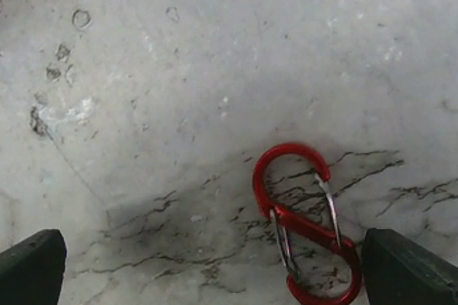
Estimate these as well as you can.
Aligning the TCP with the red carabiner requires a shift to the right.
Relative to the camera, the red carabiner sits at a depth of 15.5 cm.
